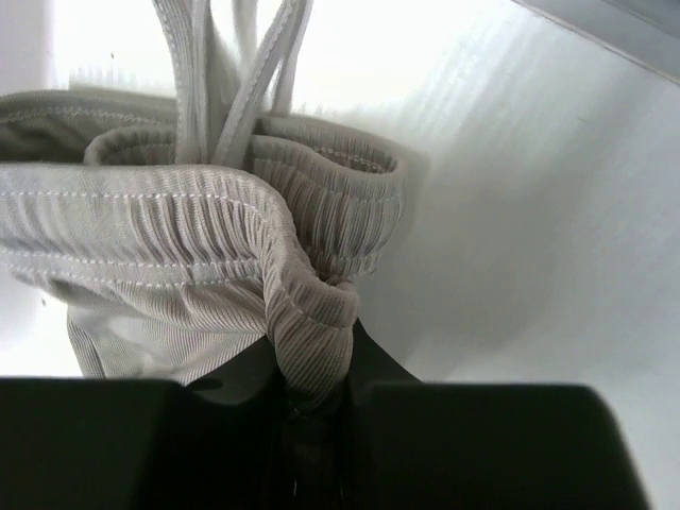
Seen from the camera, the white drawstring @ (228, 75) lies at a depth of 0.122 meters.
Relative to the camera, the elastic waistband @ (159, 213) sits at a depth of 0.119 meters.
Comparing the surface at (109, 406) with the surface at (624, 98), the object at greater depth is the surface at (624, 98).
